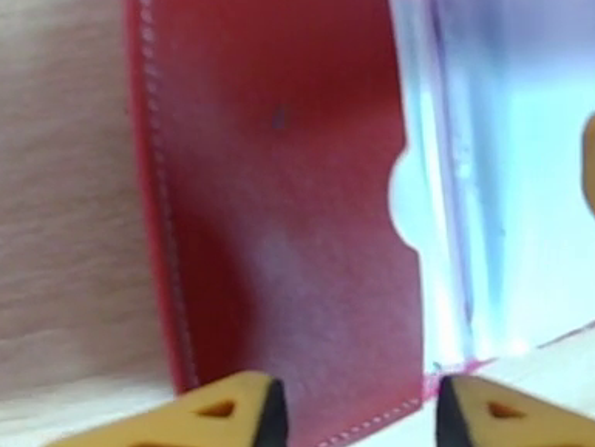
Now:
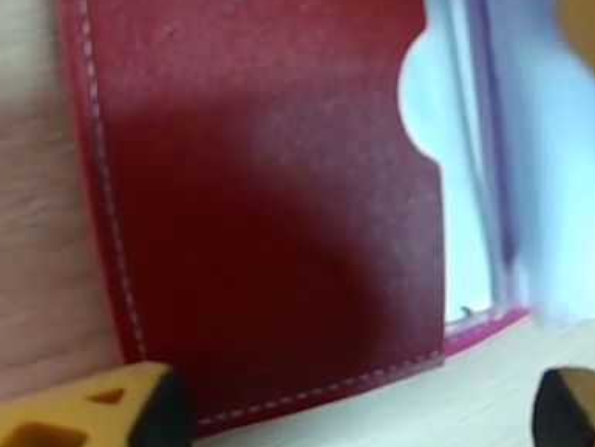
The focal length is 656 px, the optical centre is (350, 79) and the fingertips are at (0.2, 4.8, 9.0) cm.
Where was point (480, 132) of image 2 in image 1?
[445, 221]
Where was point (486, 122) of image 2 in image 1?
[449, 213]
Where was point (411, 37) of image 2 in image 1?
[397, 154]
